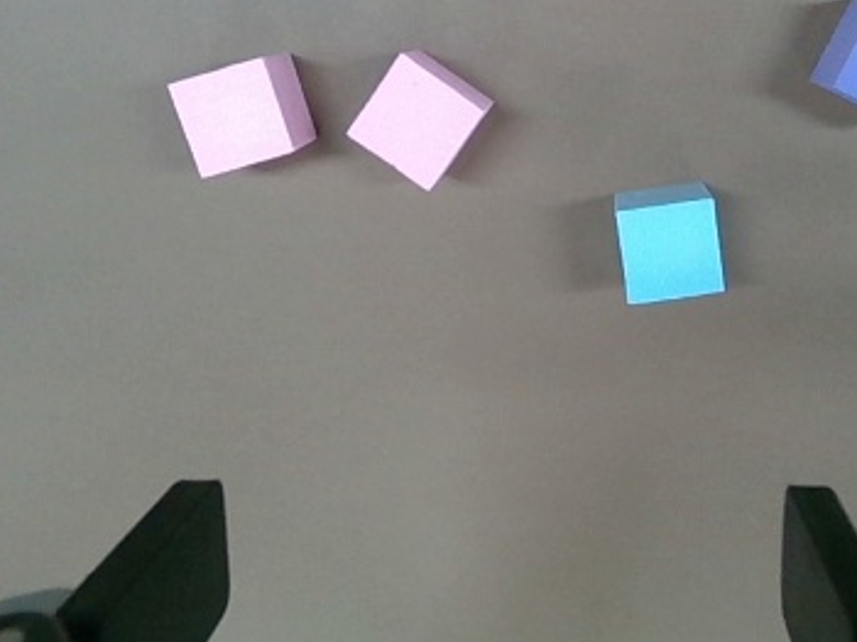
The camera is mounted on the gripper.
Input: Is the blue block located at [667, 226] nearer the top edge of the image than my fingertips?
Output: yes
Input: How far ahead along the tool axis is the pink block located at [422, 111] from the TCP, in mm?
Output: 411 mm
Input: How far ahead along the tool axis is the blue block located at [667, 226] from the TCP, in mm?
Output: 417 mm
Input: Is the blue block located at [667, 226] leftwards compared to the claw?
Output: no
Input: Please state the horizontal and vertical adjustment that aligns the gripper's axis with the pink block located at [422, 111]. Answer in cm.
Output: left by 7.5 cm and up by 6.9 cm
